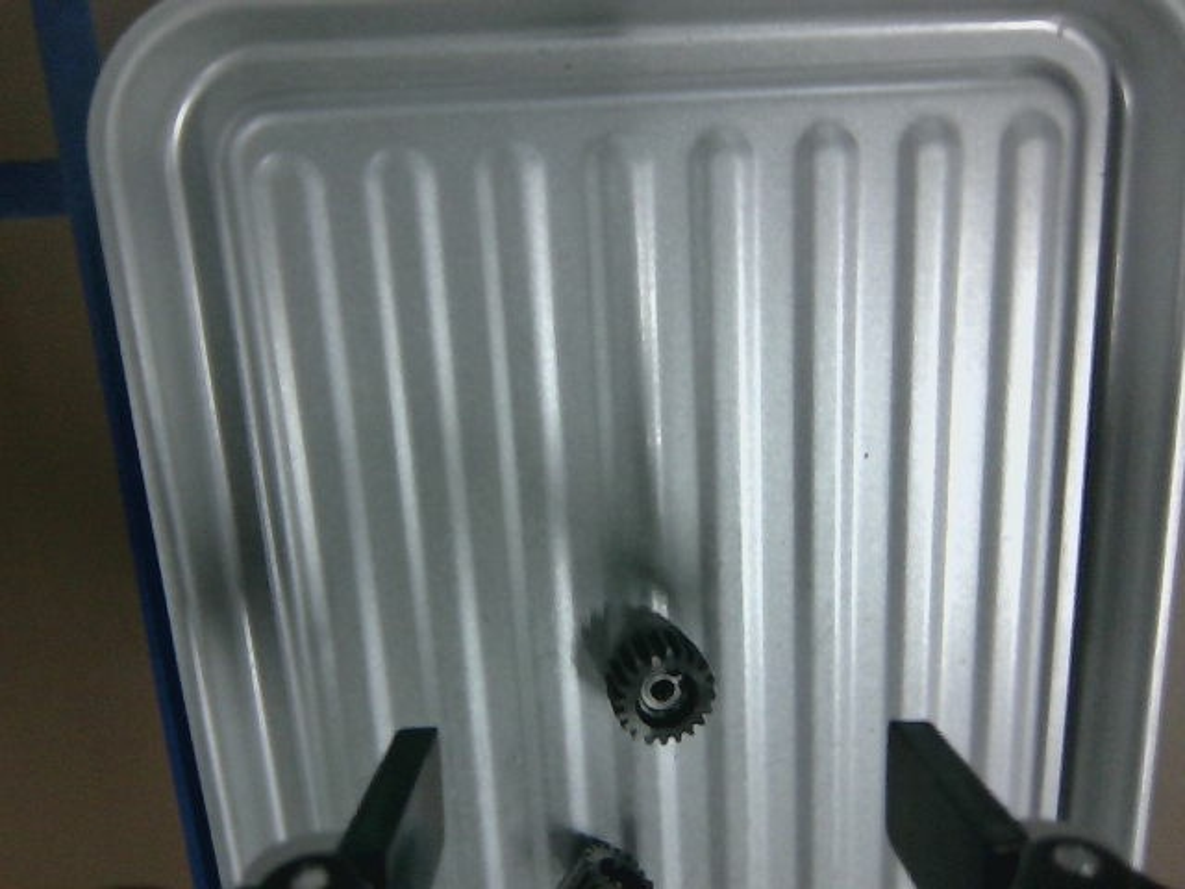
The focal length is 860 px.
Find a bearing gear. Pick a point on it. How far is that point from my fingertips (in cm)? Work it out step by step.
Where the fingertips would meet: at (659, 754), depth ≈ 16.0 cm
Bearing gear: at (660, 680), depth ≈ 17.7 cm
Forward = object depth - fingertip depth = 17.7 - 16.0 = 1.7 cm
Right of the fingertips ≈ 0.1 cm
Down from the fingertips ≈ -0.9 cm
Distance = √(forward² + right² + down²) = √(1.7² + 0.1² + (-0.9)²) = 1.9 cm
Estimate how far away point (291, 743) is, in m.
0.182
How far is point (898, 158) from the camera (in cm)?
16.4
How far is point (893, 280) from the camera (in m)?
0.170
